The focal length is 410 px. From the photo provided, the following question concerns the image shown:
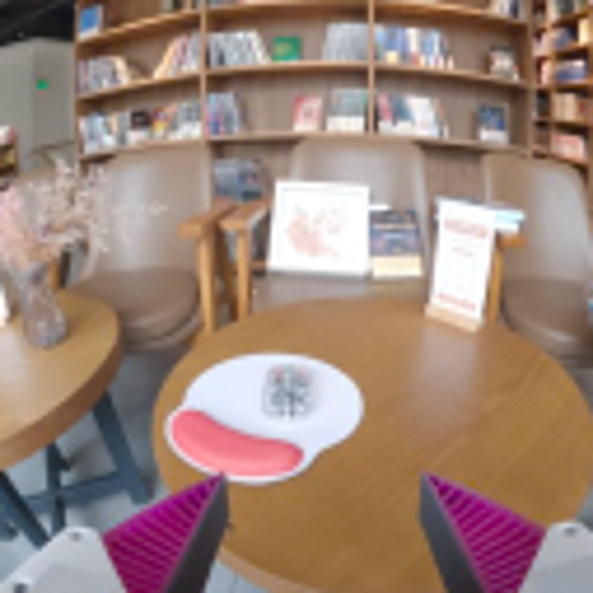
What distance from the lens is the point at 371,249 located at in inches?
47.75

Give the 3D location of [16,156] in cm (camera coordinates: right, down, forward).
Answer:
(-408.7, -209.3, 457.9)

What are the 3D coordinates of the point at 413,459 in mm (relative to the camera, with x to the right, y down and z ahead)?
(129, 181, 418)

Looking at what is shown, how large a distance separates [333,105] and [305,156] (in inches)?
34.40

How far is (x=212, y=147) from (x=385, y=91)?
3.532 feet

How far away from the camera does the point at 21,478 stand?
939 millimetres

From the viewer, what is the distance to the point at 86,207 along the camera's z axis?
0.595 metres

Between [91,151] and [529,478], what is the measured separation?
263.0 centimetres

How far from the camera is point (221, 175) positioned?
214.7 centimetres

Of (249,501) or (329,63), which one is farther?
(329,63)

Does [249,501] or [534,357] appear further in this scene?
[534,357]

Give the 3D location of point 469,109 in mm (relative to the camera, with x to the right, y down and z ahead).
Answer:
(992, -1126, 2082)

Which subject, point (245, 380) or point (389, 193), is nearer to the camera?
point (245, 380)

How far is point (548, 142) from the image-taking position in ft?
10.945

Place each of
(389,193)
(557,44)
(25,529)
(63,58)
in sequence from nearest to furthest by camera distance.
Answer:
(25,529), (389,193), (557,44), (63,58)

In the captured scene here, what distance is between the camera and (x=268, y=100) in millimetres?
2246

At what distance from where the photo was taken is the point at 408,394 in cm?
52.9

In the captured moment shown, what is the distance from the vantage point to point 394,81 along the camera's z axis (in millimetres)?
2066

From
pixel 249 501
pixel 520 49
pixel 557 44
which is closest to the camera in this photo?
pixel 249 501

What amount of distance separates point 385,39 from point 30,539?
2.374 metres

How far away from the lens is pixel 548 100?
3.318 meters

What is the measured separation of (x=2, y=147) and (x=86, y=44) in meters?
3.750

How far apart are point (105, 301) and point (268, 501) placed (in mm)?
923
